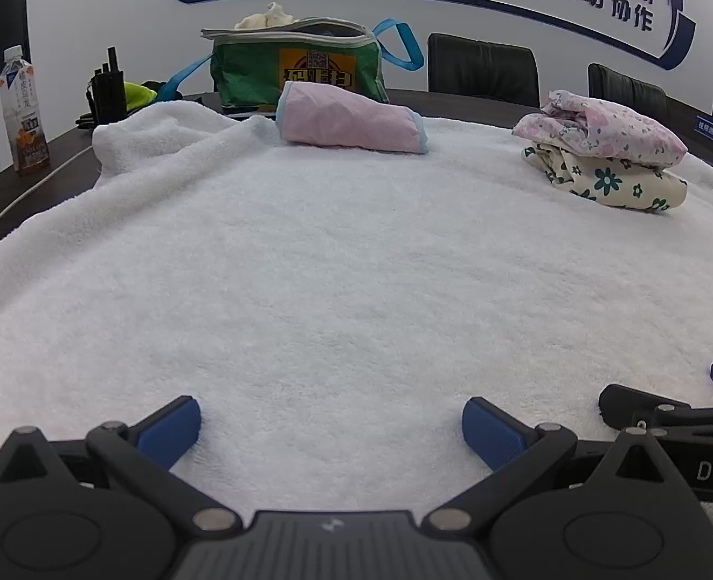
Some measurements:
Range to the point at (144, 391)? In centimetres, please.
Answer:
15.3 cm
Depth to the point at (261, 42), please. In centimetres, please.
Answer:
53.5 cm
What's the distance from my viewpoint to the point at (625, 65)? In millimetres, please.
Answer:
2132 mm
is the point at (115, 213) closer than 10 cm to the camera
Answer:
Nope
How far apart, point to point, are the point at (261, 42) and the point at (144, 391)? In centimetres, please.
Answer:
58.2 cm
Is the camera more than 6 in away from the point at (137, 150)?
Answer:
Yep
